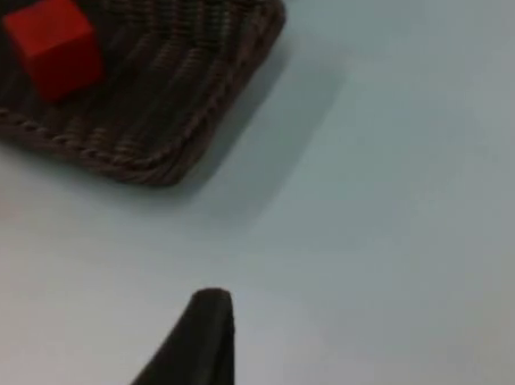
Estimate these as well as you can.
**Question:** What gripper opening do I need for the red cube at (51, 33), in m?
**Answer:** roughly 0.054 metres

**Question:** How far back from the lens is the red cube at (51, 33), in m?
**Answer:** roughly 0.491 metres

